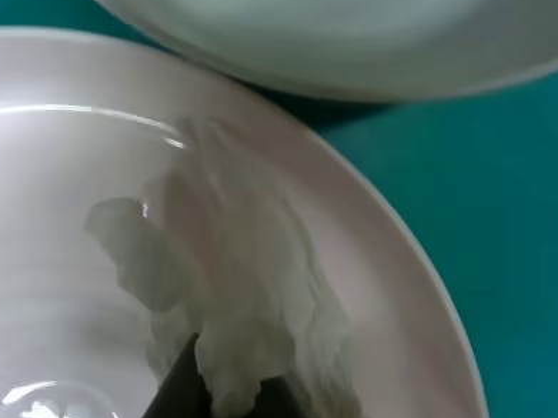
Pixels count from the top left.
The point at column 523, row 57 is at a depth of 109 mm.
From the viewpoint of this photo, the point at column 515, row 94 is 113 mm away.
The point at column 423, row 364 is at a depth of 110 mm.
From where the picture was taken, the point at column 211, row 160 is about 101 mm away.
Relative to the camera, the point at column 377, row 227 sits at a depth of 105 mm.
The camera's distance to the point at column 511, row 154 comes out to 115 mm.
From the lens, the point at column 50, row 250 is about 101 mm away.
